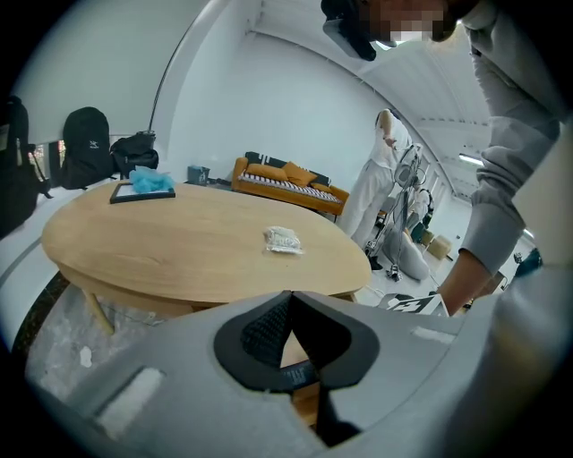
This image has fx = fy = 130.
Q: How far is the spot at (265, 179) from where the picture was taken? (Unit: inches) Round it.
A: roughly 66 inches
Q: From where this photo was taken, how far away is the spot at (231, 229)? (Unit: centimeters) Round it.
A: roughly 32 centimeters
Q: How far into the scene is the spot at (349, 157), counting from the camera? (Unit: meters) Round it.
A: roughly 2.33 meters
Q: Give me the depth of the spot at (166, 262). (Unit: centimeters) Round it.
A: roughly 17 centimeters
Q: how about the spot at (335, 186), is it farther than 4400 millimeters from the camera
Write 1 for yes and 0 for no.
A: 0
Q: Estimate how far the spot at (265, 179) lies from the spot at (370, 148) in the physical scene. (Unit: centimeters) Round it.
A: roughly 228 centimeters
